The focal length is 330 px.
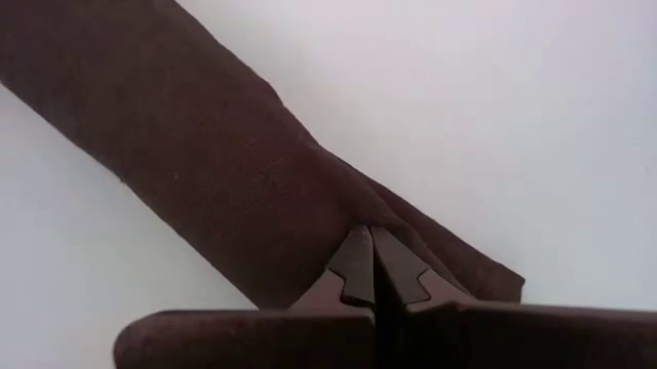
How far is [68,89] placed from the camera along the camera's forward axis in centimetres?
11.5

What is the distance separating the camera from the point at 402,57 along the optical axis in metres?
0.122

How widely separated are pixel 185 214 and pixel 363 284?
75 mm

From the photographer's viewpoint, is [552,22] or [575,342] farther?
[552,22]

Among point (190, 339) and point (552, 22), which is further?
point (552, 22)

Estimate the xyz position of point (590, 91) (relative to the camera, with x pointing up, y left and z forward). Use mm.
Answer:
(34, -96, 121)

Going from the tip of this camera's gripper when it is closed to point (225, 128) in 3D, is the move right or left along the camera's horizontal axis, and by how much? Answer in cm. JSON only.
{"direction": "left", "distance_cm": 4.6}

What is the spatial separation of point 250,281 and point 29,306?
8.2 centimetres

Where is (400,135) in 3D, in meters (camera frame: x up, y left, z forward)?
(0.018, -0.026, 0.119)

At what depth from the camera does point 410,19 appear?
0.124 metres

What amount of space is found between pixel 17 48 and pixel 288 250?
115 mm

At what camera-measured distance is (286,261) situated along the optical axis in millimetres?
115

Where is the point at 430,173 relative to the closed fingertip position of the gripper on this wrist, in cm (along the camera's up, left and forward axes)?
(2.3, -2.5, 0.8)

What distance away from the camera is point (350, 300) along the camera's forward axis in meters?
0.062

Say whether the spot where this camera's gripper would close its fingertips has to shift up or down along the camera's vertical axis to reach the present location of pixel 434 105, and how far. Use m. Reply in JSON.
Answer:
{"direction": "up", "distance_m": 0.047}

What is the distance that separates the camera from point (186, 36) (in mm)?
114

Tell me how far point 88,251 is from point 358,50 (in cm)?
12.5

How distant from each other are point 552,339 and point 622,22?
0.148 m

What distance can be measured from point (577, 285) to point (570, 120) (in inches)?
2.30

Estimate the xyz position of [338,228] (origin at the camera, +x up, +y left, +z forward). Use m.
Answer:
(-0.014, -0.003, 0.114)

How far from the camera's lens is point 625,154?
0.117 metres

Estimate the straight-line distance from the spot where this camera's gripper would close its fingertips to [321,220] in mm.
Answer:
15

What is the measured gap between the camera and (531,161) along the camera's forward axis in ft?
0.385

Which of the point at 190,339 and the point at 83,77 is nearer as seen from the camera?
the point at 190,339

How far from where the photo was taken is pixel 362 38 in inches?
4.84
